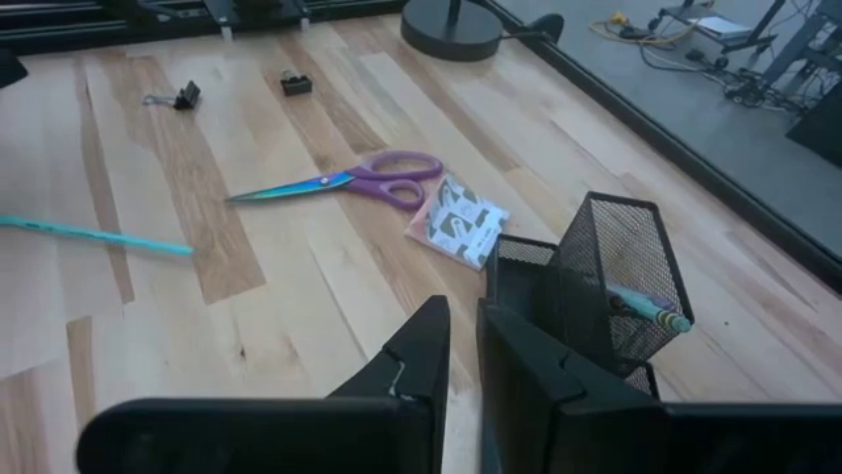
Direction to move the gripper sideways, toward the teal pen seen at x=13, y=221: left.
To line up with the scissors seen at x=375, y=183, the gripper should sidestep left.
